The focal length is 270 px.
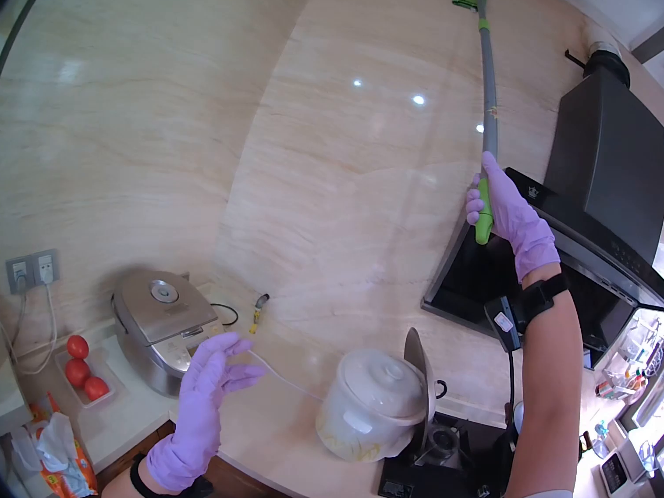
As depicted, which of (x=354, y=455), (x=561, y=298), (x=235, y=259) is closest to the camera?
(x=561, y=298)

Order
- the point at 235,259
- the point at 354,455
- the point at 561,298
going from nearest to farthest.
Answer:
1. the point at 561,298
2. the point at 354,455
3. the point at 235,259

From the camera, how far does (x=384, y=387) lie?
584 mm

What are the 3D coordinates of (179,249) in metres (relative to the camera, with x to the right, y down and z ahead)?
(-0.628, 0.003, 0.983)

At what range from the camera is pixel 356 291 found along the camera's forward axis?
0.944 meters

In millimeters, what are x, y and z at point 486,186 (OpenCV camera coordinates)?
(211, -85, 319)

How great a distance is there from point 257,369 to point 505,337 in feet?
0.950

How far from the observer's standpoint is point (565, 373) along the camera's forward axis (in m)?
0.169

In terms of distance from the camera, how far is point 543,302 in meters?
0.221

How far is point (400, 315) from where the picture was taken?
91.4 cm

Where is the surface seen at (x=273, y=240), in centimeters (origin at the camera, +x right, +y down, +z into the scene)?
(-22.2, -3.2, 101.4)

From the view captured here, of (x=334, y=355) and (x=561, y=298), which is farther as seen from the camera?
(x=334, y=355)

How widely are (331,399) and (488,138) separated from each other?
2.137ft

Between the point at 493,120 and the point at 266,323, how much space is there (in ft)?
3.383

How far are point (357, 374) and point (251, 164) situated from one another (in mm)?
824

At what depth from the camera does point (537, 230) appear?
246mm

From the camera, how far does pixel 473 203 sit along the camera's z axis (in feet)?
1.050

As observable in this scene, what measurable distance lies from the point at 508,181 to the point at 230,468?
2.933ft

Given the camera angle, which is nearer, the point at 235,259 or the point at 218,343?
the point at 218,343

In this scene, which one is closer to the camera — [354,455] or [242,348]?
[242,348]

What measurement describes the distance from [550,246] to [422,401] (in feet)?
1.688

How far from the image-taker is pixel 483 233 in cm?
31.1

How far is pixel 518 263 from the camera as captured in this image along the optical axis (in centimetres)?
27.4
